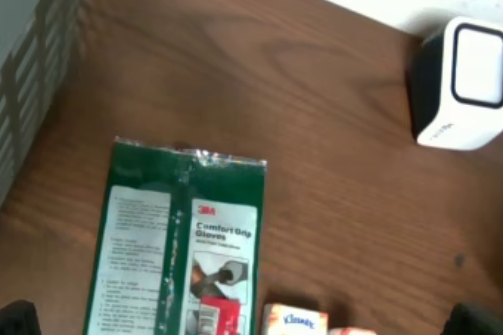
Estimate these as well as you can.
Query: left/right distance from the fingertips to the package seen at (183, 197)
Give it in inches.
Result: Should be 1.9 in left.
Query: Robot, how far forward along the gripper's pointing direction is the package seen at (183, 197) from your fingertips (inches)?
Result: Approximately 11.6 in.
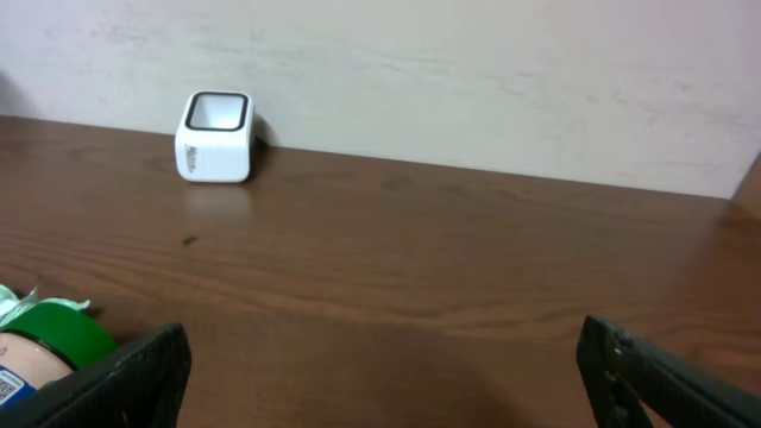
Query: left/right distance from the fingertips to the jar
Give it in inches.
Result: Should be 6.9 in left.
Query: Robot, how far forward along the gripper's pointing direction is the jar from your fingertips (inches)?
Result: Approximately 3.4 in.
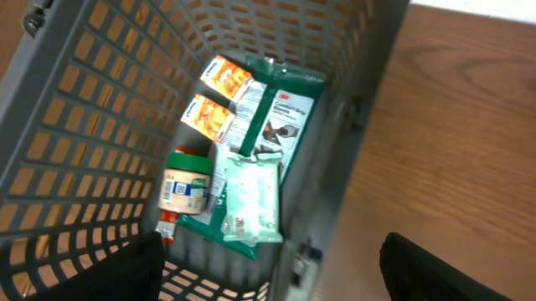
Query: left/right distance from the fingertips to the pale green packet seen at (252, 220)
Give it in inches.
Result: Should be 1.0 in left.
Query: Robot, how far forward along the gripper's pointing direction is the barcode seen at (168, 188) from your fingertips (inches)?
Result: Approximately 9.6 in.
